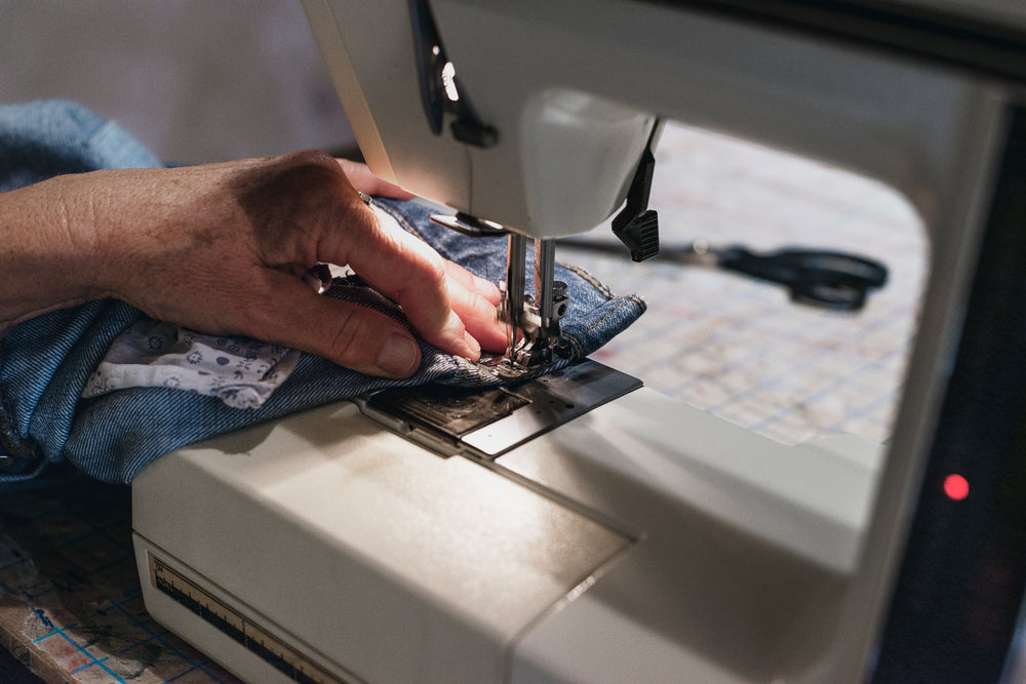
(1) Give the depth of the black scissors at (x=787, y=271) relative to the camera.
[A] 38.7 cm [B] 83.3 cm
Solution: B
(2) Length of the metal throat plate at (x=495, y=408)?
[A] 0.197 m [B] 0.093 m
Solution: B
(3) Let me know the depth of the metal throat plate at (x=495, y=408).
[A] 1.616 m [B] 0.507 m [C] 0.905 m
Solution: B
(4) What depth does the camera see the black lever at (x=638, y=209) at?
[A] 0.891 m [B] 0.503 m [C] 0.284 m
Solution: B
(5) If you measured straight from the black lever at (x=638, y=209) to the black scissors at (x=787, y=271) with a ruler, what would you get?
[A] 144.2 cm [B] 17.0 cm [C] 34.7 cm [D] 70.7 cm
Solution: C
